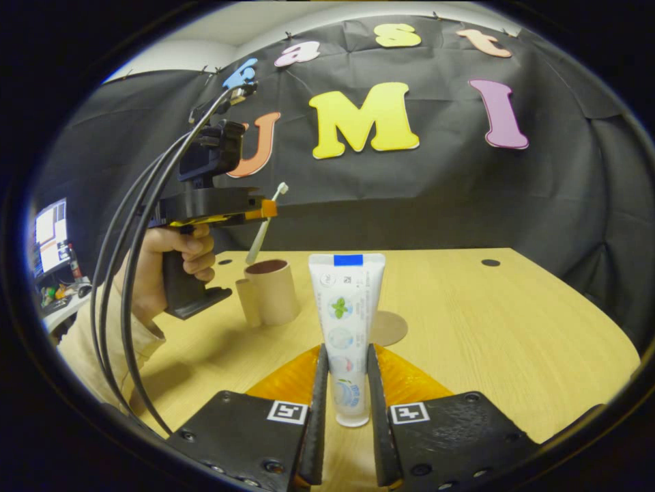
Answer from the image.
### Please tell me the depth of the coaster near (388, 328) as seen from the camera.
[A] 12 inches
[B] 7 inches
[C] 20 inches
A

### depth of the cup near (270, 292)
[A] 13 inches
[B] 58 inches
[C] 27 inches
A

### Compare the depth of the surface at (496, 257) and the toothpaste near (344, 307). Which is farther?
[A] the surface at (496, 257)
[B] the toothpaste near (344, 307)
A

### Figure out the depth difference between the surface at (523, 225) and the closer surface at (497, 292)
[A] 6 inches
[B] 12 inches
A

### What's the distance to the surface at (365, 161) from the camera position?
[A] 25 inches
[B] 36 inches
A

### Of the surface at (351, 367) and the surface at (516, 359), which has the smaller depth?
[A] the surface at (516, 359)
[B] the surface at (351, 367)
B

